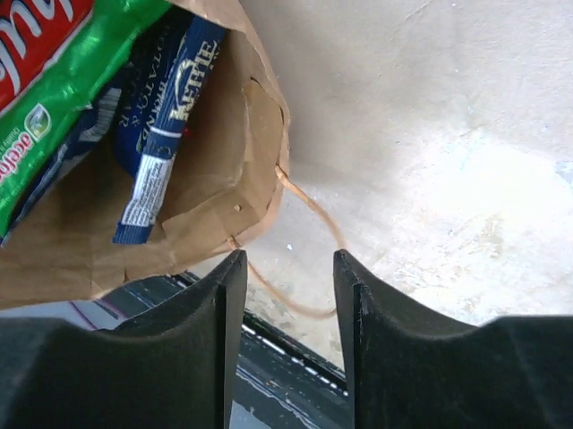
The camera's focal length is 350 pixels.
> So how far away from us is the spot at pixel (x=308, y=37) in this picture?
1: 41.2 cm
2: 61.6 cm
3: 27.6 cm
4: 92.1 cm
3
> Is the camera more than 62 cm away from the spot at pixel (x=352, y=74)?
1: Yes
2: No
2
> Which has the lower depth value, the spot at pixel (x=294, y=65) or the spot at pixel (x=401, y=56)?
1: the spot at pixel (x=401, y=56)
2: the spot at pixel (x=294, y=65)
1
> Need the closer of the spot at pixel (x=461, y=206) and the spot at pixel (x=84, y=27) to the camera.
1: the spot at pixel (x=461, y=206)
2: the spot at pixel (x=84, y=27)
2
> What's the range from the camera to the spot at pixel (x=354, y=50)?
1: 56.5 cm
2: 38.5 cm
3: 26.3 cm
3
